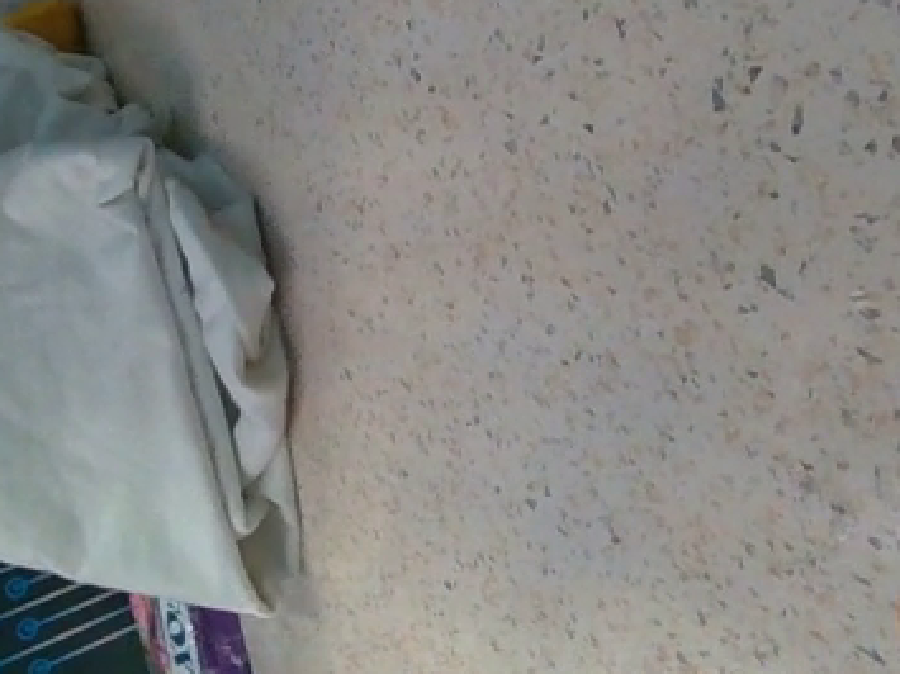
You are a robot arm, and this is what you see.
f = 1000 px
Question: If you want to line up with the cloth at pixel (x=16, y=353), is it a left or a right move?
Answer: left

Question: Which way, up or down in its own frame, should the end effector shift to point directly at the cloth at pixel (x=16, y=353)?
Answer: down

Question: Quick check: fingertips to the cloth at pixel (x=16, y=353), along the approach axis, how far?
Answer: 10.4 in

